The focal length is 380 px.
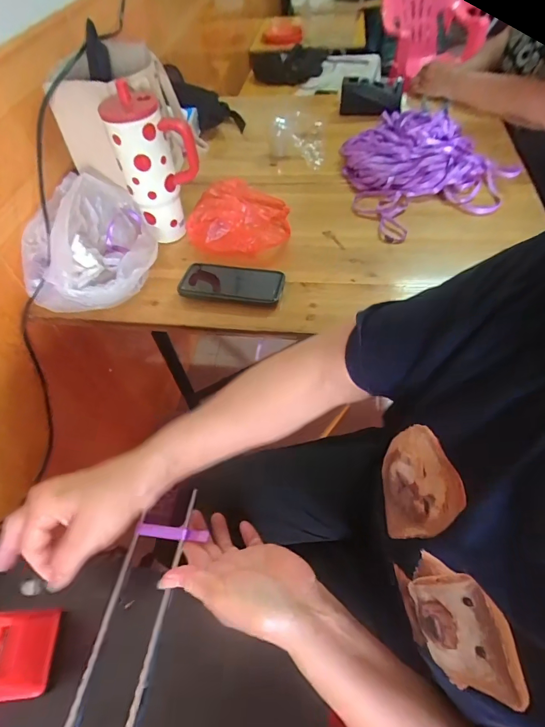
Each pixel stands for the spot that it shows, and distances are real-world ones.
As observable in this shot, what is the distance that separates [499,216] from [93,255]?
71.0 centimetres

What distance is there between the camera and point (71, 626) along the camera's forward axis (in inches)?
14.15

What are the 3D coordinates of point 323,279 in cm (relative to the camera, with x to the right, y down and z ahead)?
(8.2, -13.5, 62.0)

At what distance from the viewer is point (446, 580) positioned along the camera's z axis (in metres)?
0.281

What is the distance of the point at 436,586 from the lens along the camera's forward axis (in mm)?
288

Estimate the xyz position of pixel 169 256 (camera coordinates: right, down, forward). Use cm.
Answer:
(-18.4, -19.1, 68.3)

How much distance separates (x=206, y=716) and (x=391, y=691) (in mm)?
200

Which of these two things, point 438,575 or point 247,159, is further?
point 247,159

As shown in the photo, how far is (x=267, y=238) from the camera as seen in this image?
2.140 feet

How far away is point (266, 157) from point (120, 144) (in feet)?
1.312

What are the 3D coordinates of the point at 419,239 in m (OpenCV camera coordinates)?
(0.256, -0.216, 0.666)

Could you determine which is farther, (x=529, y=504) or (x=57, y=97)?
(x=57, y=97)

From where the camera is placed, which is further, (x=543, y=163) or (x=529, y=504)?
(x=543, y=163)

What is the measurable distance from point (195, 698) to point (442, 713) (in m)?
0.234

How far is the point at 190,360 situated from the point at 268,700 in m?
1.206

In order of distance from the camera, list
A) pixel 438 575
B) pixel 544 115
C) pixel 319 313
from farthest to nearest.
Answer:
1. pixel 544 115
2. pixel 319 313
3. pixel 438 575

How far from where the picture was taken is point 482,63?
1.009 meters

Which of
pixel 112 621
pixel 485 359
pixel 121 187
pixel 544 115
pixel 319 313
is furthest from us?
pixel 544 115

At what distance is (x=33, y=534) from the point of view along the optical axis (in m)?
0.300

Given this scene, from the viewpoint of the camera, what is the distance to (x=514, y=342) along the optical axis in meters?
0.235

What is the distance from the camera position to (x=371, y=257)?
638 millimetres

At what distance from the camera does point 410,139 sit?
73.9cm

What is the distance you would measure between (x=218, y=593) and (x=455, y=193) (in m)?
0.763
